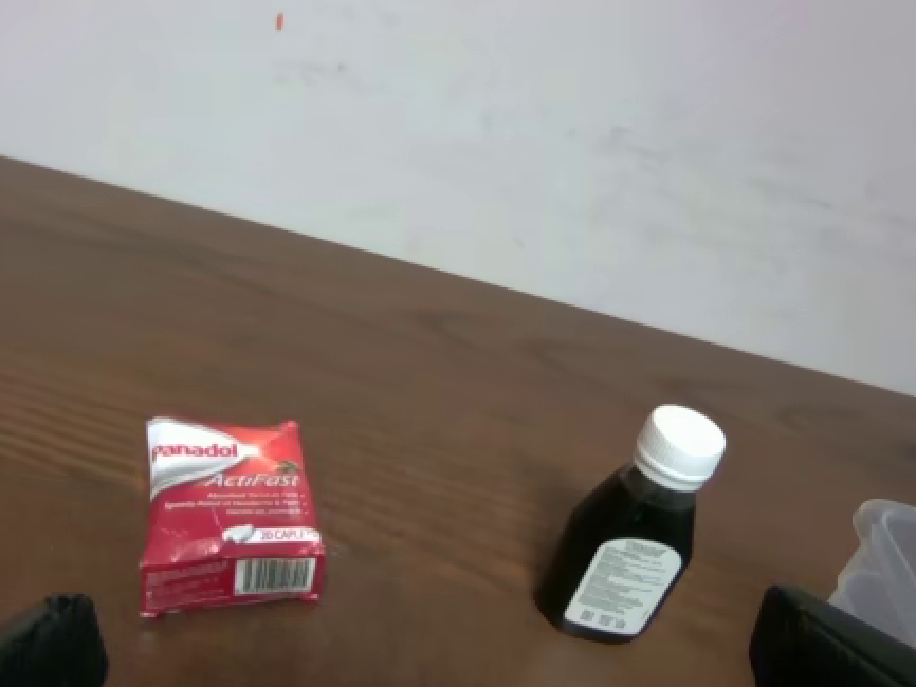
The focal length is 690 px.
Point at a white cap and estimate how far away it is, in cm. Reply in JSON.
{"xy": [682, 442], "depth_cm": 25.5}
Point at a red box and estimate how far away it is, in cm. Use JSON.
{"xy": [233, 552], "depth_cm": 26.5}
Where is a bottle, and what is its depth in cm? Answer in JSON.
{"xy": [625, 550], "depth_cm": 27.7}
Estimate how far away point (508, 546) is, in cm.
34.6
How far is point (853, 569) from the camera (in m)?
0.269
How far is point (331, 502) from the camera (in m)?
0.346
